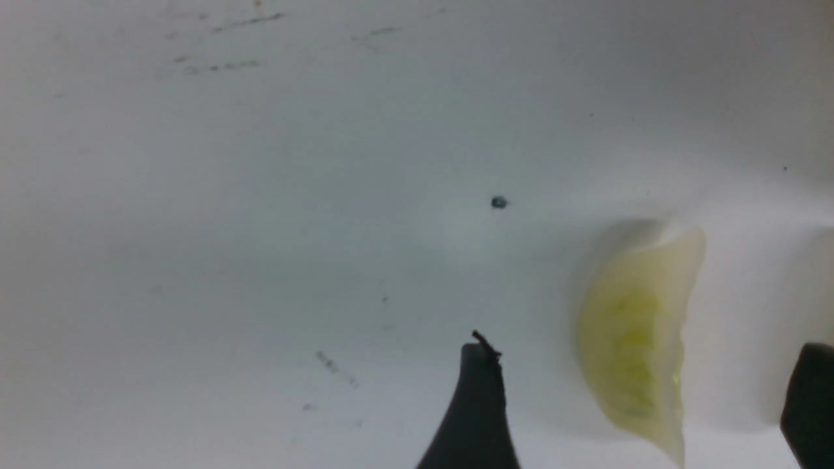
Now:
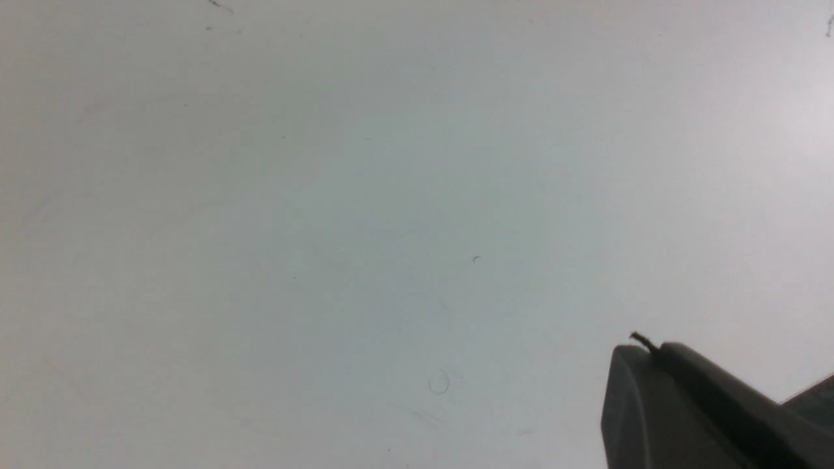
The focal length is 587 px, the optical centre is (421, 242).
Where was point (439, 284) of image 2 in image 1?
out of view
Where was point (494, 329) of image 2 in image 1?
out of view
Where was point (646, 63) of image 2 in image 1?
out of view
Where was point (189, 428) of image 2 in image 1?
out of view
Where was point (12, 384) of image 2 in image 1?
out of view
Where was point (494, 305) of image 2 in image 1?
out of view
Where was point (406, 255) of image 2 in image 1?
out of view
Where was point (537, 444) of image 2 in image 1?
out of view
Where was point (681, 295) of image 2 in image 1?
out of view
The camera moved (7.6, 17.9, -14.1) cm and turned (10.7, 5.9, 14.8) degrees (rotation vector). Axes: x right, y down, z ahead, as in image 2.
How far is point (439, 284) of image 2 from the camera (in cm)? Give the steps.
In image 1: out of view, so can't triangulate
Depth by eye ≈ 29.8 cm
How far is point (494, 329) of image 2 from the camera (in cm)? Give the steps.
In image 1: out of view, so can't triangulate
Depth by eye ≈ 30.0 cm
